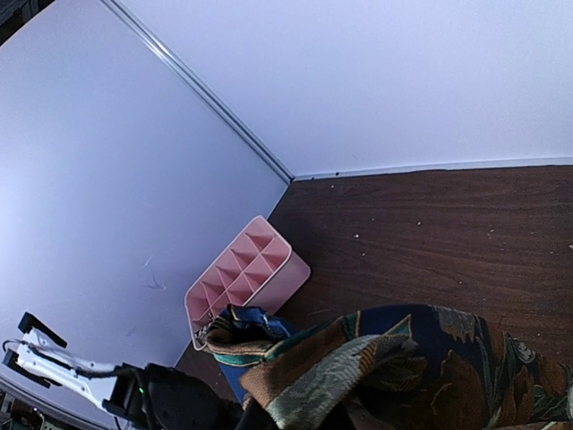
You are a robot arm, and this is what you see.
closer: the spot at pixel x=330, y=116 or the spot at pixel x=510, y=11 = spot at pixel x=510, y=11
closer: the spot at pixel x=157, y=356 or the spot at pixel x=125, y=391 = spot at pixel x=125, y=391
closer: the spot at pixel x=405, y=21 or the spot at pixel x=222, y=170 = spot at pixel x=405, y=21
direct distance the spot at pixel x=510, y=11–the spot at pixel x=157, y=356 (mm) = 1104
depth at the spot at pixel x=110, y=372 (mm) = 282
